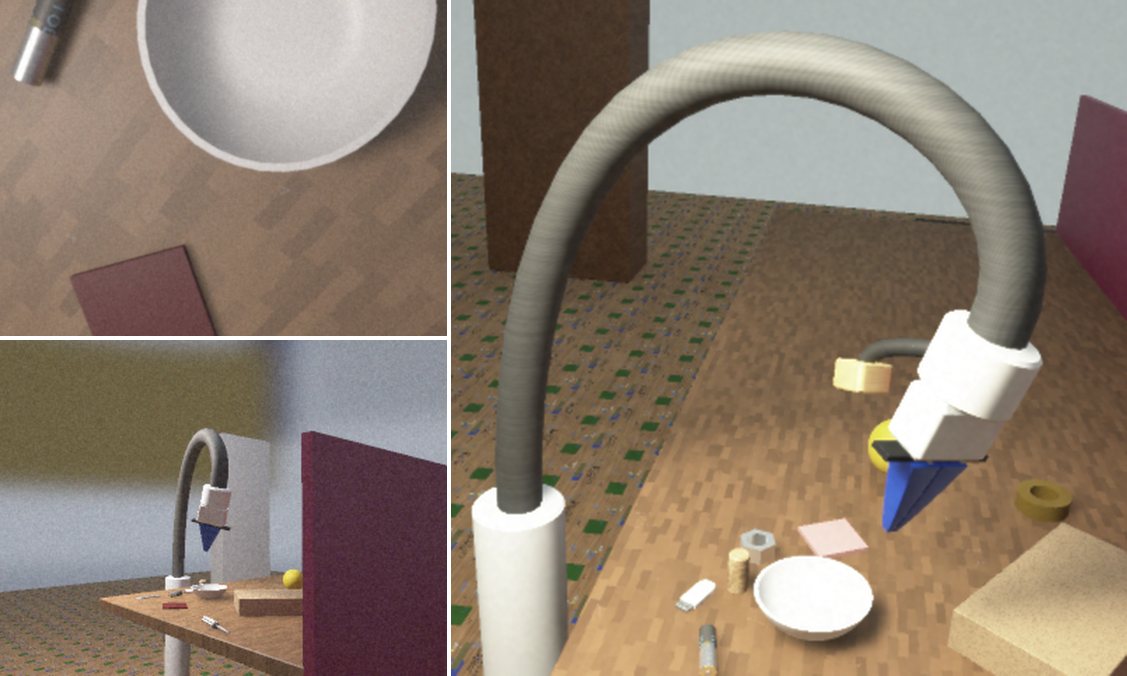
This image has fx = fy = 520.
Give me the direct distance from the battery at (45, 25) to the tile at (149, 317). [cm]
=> 14.0
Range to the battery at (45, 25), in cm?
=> 22.2
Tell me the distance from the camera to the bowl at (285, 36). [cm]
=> 21.3
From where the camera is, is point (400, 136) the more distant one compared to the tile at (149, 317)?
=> No
